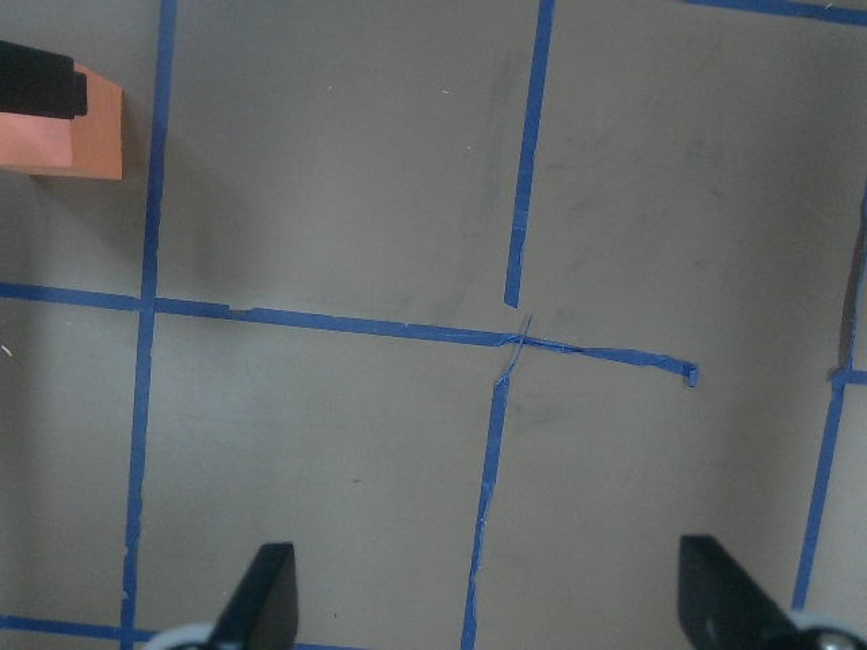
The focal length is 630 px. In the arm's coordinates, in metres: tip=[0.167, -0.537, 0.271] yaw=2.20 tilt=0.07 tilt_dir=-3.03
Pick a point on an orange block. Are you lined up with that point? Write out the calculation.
Orange block: at (83, 148)
Where the gripper would land: (444, 393)
Error right in the image: about -0.209 m
Error up in the image: about 0.158 m
Image right, in the arm's axes = (cos(yaw), sin(yaw)) = (cos(2.20), sin(2.20)) = (-0.589, 0.808)
Image up, in the arm's axes = (-sin(yaw), cos(yaw)) = (-0.808, -0.589)
Move = error right * image right + error up * image up = -0.209 * (-0.589, 0.808) + 0.158 * (-0.808, -0.589) = (-0.005, -0.262) m
New position = tip + move = (0.167, -0.537) + (-0.005, -0.262) = (0.162, -0.799) m
Length of the move = sqrt((-0.005)^2 + (-0.262)^2) = 0.262 m
Lined up (within 0.02 m)? 0.262 >= 0.02, so no
